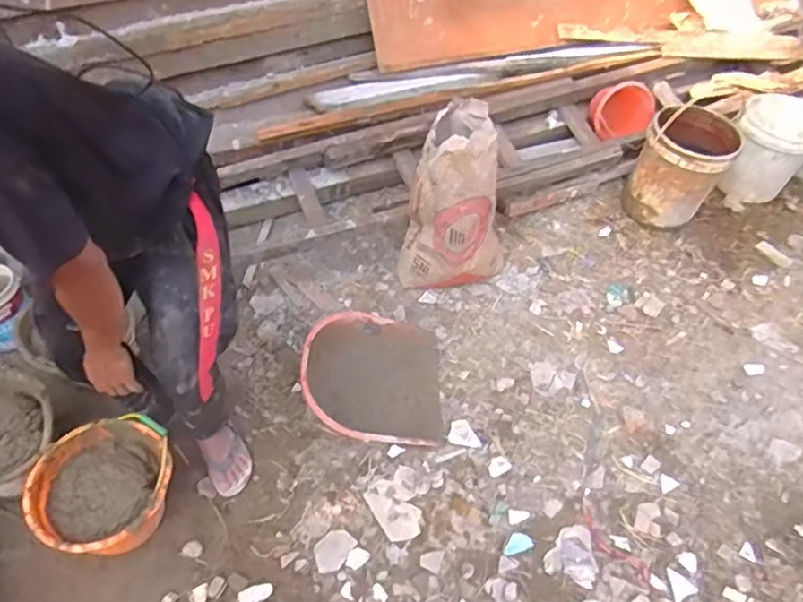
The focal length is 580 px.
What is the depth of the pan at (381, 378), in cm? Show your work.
Edge pixels: (299, 378), (438, 378)
Physical size ≈ 40.8 cm
Size in pixels = 438 − 299 = 139 px
Distance from the camera = focal length × physical size / size in pixels = 580 × 40.8 / 139 = 170.2 cm
